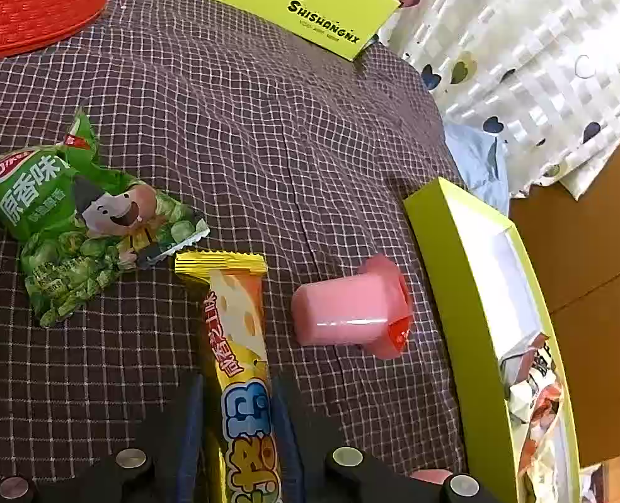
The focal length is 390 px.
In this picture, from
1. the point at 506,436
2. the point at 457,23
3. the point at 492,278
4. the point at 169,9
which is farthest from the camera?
the point at 457,23

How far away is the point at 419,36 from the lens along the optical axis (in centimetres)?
55.2

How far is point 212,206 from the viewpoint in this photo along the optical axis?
0.172 meters

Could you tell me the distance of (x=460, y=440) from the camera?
201 mm

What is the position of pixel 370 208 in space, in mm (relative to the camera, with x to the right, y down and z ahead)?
(40, -29, 252)

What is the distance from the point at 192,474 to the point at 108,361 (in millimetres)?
55

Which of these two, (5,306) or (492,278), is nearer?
(5,306)

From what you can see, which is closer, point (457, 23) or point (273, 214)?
point (273, 214)

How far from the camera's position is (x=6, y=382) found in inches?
3.35

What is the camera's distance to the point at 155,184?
0.512 ft

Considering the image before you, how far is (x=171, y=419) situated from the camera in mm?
86

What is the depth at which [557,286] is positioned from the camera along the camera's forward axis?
2.698ft

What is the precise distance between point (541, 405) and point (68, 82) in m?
0.316

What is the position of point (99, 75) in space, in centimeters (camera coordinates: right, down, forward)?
(-10.4, -9.5, 16.5)

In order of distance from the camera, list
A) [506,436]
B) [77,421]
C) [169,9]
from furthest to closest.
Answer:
[169,9]
[506,436]
[77,421]

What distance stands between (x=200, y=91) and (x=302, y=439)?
0.197 metres

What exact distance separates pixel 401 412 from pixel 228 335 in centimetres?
11.0

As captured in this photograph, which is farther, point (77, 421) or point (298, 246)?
point (298, 246)

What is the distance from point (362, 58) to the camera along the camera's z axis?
1.303ft

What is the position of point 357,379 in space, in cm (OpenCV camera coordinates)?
(2.3, 5.8, 17.2)

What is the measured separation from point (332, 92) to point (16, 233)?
25.5cm

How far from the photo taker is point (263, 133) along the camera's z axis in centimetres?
22.1

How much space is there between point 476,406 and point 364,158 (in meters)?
0.185
